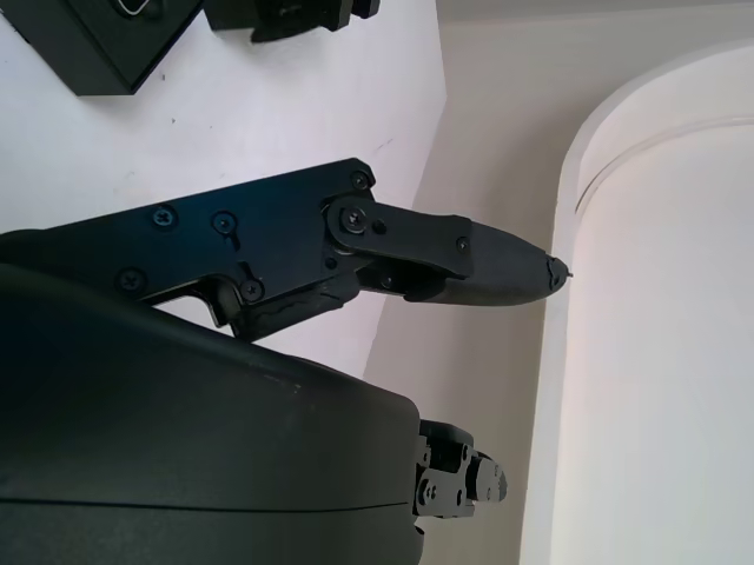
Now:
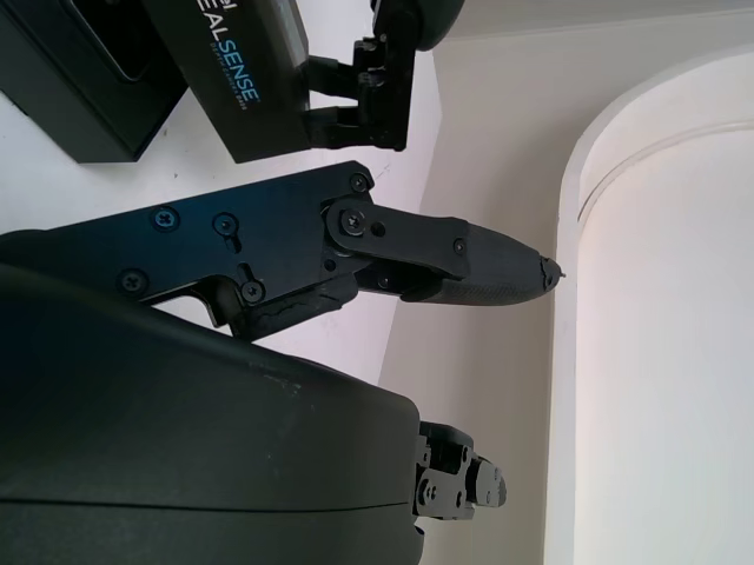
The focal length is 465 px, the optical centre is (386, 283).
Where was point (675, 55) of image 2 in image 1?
[684, 47]
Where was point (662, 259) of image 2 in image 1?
[657, 250]
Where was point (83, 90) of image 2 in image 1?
[82, 16]
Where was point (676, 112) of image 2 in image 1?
[681, 104]
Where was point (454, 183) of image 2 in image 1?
[455, 164]
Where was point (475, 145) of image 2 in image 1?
[478, 127]
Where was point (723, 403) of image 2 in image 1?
[706, 392]
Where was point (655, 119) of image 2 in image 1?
[659, 110]
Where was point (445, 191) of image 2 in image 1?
[446, 172]
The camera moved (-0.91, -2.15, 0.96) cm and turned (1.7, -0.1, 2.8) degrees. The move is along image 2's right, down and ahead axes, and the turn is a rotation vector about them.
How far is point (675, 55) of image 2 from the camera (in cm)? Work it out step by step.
Match in image 1: (684, 47)
Lens distortion: small
Corrected for the turn = (684, 47) rotated by (-1.7, 0.1, -2.8) degrees = (669, 50)
Parallax in x = 669 − 675 = -6 px, too small to triangulate
Depth ≈ 117.7 cm
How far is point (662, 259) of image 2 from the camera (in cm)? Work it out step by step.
Match in image 1: (657, 250)
Lens distortion: small
Corrected for the turn = (657, 250) rotated by (-1.7, 0.1, -2.8) degrees = (656, 251)
Parallax in y = 251 − 259 = -8 px, too small to triangulate
Depth ≈ 99.7 cm
